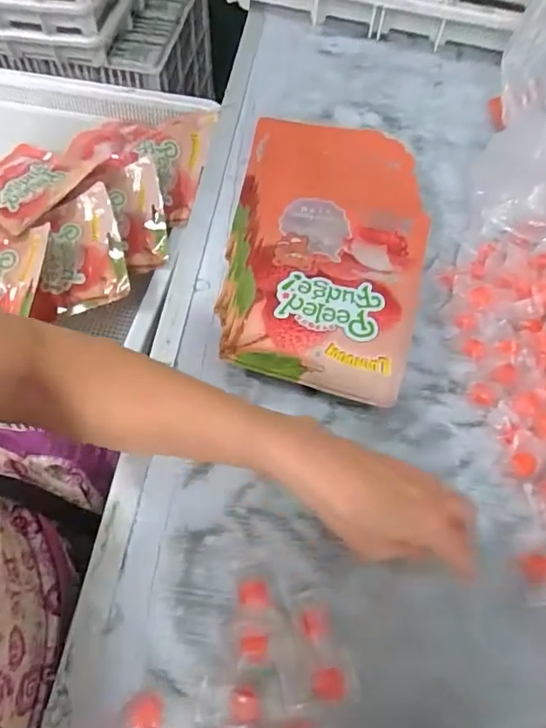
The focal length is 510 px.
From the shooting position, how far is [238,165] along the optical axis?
0.62m

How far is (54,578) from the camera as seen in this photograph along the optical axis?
0.39 metres

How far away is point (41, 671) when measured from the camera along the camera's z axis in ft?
1.17

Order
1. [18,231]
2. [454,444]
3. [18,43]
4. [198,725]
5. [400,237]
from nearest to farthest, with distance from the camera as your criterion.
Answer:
[198,725], [454,444], [400,237], [18,231], [18,43]

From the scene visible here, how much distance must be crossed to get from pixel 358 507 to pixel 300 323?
198 mm

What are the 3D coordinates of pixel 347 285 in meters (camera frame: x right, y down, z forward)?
(0.069, -0.075, 0.484)

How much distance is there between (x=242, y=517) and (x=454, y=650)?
18.2cm

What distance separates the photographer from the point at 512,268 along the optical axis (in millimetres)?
515

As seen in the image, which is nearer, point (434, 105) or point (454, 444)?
point (454, 444)

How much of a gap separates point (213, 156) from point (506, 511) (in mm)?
522

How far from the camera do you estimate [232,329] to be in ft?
1.52

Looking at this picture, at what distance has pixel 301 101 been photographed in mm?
664

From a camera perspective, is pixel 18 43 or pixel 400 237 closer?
pixel 400 237

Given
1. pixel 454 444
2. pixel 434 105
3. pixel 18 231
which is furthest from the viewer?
pixel 434 105

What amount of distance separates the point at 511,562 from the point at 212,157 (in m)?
0.55

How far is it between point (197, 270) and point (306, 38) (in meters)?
0.44

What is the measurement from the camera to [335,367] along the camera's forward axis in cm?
45.4

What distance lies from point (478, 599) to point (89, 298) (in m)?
0.47

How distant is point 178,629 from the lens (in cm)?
37.3

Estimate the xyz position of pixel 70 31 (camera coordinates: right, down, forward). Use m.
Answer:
(-0.404, -0.661, 0.989)

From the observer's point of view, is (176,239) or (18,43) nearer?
(176,239)

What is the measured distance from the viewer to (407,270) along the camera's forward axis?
0.51 metres

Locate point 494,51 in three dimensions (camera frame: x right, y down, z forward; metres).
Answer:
(0.305, -0.432, 0.711)
